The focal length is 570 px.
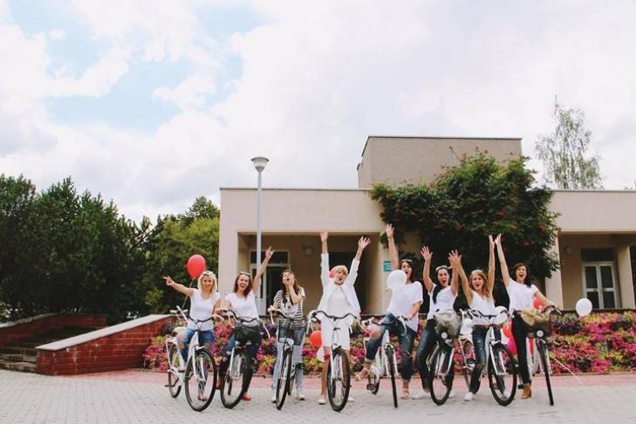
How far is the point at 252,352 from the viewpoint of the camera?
7.20 metres

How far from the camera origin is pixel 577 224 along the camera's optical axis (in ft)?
59.8

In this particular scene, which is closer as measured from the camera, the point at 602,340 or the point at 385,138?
the point at 602,340

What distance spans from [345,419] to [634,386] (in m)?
5.32

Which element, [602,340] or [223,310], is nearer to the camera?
[223,310]

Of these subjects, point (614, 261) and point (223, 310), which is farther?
point (614, 261)

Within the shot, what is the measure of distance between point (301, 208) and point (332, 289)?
10514 millimetres

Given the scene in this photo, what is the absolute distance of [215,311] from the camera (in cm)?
761

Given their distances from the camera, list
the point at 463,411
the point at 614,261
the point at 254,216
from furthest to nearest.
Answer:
1. the point at 614,261
2. the point at 254,216
3. the point at 463,411

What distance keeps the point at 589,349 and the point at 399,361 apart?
3908mm

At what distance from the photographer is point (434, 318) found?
7355mm

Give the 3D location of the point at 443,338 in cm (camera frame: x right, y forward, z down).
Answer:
(160, 722, 161)

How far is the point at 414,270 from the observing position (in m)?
17.0

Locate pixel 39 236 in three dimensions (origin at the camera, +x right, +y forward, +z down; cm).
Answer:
(-719, 1468, 64)

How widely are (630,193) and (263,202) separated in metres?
11.9

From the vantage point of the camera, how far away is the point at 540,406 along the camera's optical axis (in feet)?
22.9

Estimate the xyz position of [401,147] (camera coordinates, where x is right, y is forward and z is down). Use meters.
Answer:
(3.06, 20.73, -2.37)

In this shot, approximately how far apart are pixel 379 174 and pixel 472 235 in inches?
181

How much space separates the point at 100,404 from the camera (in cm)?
751

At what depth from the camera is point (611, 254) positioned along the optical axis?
2089 cm

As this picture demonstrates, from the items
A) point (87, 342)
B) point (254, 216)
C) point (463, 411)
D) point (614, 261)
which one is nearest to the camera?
point (463, 411)

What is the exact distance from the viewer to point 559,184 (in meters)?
32.7

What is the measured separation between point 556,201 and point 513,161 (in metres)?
2.01
